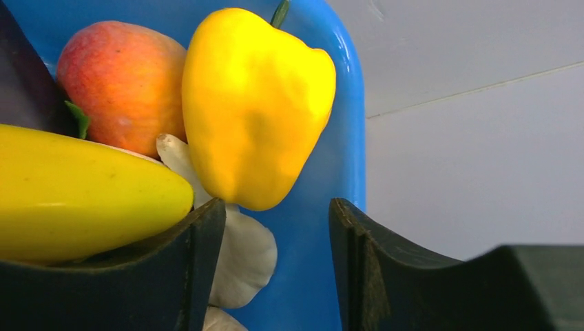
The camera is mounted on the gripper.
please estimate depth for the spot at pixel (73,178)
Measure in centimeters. 7.2 centimeters.
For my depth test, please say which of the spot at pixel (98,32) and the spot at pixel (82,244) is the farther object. The spot at pixel (98,32).
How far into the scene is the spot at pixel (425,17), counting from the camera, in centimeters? 24.6 centimeters.
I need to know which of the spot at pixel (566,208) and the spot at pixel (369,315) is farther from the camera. The spot at pixel (566,208).
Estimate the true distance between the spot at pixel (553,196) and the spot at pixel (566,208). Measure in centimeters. 1.3 centimeters.
